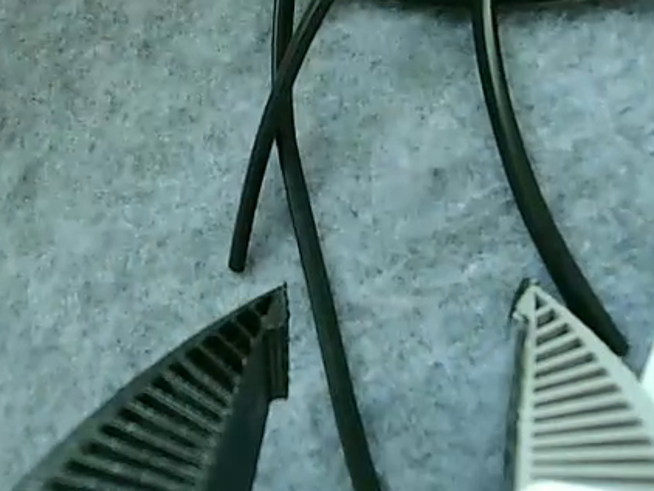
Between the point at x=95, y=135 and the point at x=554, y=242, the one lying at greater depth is the point at x=95, y=135.
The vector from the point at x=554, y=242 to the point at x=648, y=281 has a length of 1.7 cm.
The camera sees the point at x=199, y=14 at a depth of 19.4 cm.
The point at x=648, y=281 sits 12.5 cm from the camera.
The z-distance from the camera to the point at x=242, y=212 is 16.3 cm.
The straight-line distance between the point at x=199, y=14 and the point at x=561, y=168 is 11.2 cm.
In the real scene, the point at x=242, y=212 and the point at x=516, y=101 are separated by 6.6 cm, point to point.
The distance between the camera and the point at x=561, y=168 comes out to 13.7 cm.
